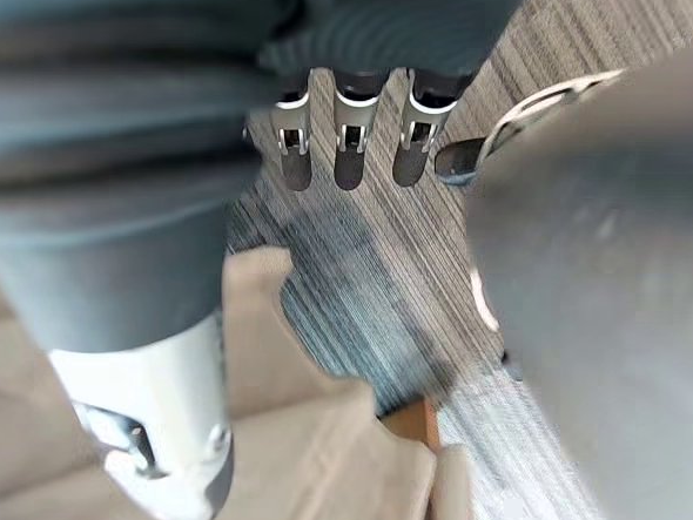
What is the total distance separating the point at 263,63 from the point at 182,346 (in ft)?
0.178

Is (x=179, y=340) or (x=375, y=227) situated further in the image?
(x=375, y=227)

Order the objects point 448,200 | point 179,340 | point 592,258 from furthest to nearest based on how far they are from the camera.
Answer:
point 448,200
point 592,258
point 179,340

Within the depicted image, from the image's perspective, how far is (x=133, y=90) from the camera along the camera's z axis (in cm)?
4.4

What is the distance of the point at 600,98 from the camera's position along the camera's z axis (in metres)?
0.114

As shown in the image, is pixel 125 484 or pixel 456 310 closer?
pixel 125 484

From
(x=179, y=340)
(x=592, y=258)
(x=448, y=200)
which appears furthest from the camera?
(x=448, y=200)

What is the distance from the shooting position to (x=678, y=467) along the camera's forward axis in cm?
7.9

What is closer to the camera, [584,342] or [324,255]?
[584,342]

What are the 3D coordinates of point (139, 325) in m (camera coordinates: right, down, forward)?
(-0.037, 0.012, 0.061)

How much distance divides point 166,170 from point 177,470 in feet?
0.228

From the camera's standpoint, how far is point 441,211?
607mm

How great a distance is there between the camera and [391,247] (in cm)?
62.8

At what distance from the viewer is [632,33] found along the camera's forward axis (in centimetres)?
54.1

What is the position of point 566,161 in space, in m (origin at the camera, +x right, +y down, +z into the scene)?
(0.066, -0.029, 0.110)

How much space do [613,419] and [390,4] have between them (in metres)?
0.108

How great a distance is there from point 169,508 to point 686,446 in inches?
4.83

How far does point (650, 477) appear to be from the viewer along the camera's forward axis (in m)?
0.086

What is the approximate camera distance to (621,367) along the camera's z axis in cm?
8.8

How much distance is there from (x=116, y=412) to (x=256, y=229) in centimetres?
60.5

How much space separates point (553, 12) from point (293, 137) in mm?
613

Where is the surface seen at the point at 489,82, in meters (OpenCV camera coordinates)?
(0.222, -0.277, 0.572)

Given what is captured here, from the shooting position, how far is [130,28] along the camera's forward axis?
0.042 metres
